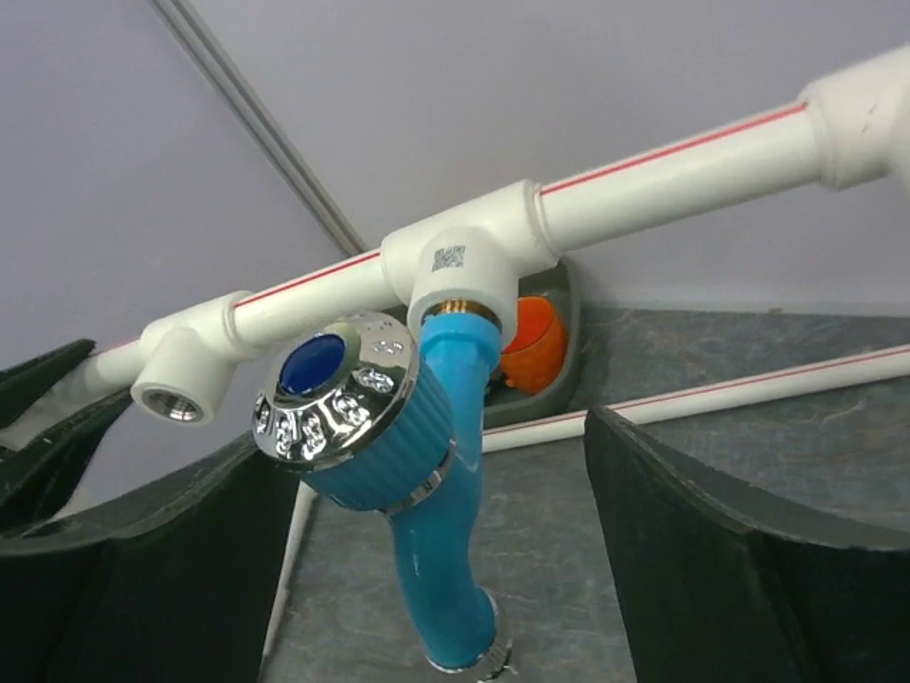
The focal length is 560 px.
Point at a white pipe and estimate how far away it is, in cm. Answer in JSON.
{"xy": [762, 155], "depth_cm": 16.2}
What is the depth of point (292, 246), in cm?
83.0
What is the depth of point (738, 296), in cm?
61.3
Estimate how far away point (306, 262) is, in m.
0.85
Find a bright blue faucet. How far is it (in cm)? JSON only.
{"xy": [371, 416], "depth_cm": 10.6}
